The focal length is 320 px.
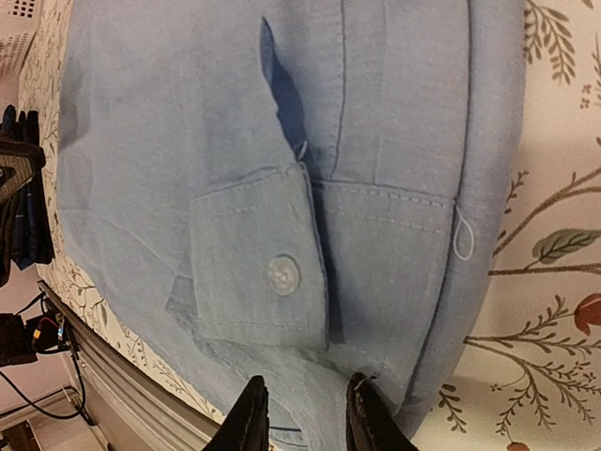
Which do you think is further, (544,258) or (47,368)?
(47,368)

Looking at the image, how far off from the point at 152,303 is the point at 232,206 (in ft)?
0.372

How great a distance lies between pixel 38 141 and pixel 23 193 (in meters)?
0.076

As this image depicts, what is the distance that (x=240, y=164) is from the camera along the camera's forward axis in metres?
0.106

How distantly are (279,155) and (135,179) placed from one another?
0.348 ft

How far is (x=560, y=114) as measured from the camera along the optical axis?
0.058 m

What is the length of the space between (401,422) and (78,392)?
870 millimetres

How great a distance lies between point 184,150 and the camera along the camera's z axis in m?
0.126

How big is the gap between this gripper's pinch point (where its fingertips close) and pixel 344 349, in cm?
1.8

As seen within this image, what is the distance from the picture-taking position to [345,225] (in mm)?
86

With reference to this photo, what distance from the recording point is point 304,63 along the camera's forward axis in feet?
0.283

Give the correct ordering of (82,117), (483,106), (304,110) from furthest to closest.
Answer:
1. (82,117)
2. (304,110)
3. (483,106)

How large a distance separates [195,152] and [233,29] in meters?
0.050

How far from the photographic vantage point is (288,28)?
87 millimetres

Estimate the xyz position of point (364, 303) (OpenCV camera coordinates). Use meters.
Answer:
(0.018, 0.022, 0.087)

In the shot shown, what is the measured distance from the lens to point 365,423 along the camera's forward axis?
0.064 m

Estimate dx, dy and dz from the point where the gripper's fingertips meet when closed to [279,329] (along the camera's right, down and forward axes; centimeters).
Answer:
(-0.9, -1.8, 0.7)

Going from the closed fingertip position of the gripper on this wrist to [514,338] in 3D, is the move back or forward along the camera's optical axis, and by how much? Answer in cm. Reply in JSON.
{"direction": "back", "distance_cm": 1.9}

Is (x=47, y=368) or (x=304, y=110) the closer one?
(x=304, y=110)

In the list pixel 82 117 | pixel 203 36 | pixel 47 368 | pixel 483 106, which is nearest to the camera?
pixel 483 106

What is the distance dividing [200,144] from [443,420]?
13.8 centimetres

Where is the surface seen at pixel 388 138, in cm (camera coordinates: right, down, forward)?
(2.2, -2.1, 7.6)

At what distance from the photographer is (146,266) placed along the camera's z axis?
17.2 cm

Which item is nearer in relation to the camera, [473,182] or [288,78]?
[473,182]

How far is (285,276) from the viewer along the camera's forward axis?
0.314ft

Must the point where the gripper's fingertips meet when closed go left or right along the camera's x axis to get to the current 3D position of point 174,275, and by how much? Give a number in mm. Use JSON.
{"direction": "left", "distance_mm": 67}

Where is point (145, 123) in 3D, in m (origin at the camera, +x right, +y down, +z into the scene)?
(-0.080, -0.051, 0.144)
